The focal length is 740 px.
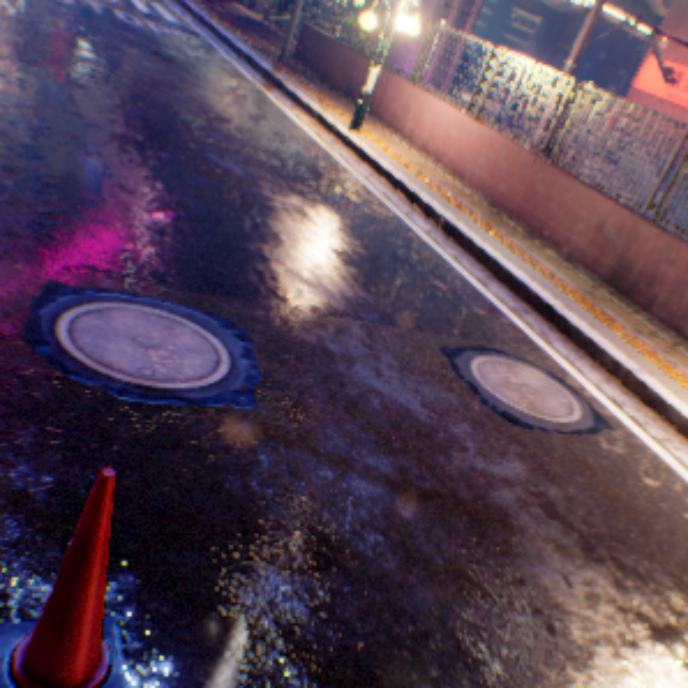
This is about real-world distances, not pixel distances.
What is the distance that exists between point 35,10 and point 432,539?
14.2 m

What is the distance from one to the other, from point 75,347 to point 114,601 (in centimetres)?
198

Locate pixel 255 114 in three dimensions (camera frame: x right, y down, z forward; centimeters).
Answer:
(-147, -393, 1337)

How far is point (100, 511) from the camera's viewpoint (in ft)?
7.33

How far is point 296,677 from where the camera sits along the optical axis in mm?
2814

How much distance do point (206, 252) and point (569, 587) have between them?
4175 millimetres

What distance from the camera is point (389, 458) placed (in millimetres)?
4519

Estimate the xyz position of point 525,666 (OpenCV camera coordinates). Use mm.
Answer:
(847, 1498, 3254)

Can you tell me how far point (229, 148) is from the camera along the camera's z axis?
1036 cm

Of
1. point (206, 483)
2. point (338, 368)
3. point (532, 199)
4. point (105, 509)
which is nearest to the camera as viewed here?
point (105, 509)

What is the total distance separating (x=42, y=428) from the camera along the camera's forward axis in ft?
12.2

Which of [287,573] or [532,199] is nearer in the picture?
[287,573]

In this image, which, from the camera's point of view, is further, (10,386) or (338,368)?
(338,368)

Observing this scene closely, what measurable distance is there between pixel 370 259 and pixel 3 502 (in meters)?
5.45

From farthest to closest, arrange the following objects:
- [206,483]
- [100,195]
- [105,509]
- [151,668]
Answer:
[100,195], [206,483], [151,668], [105,509]

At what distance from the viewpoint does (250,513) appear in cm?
362

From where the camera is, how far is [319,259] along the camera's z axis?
24.6 feet

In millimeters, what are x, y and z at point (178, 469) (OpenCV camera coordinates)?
(-809, 646, 3750)

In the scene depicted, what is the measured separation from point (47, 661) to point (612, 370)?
6.23 meters

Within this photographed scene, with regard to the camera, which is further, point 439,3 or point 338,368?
point 439,3

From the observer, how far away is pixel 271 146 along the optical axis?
452 inches

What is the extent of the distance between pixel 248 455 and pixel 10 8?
12732mm

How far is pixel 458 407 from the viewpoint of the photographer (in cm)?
552
